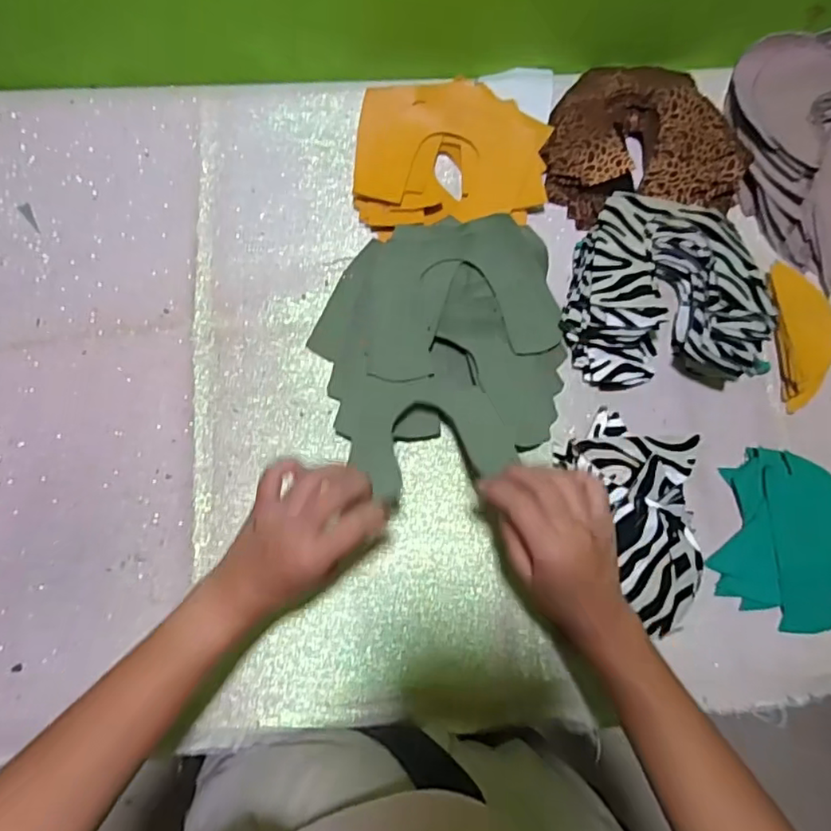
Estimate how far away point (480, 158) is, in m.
0.578
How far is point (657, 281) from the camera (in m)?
0.514
